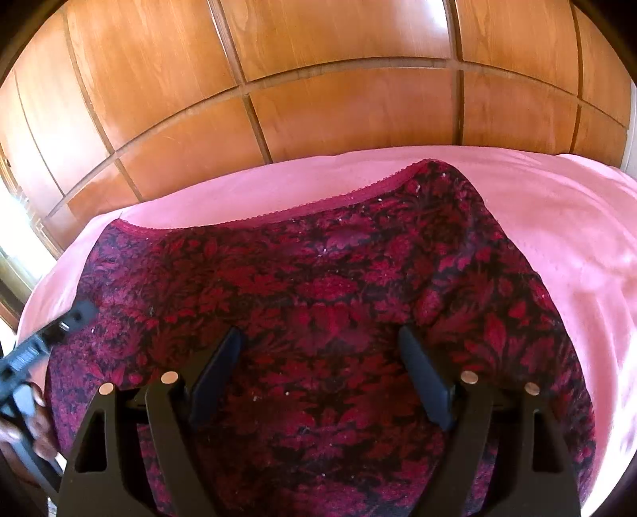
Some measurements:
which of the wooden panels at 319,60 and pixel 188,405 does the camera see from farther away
The wooden panels at 319,60 is the more distant one.
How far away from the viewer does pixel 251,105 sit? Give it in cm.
I'd estimate 35.6 centimetres.
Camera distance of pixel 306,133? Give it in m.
About 0.394 metres.
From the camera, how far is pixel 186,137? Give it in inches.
The depth is 15.5 inches.
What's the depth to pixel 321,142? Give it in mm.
The depth is 406 millimetres.
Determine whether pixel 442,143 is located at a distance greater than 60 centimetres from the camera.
No.
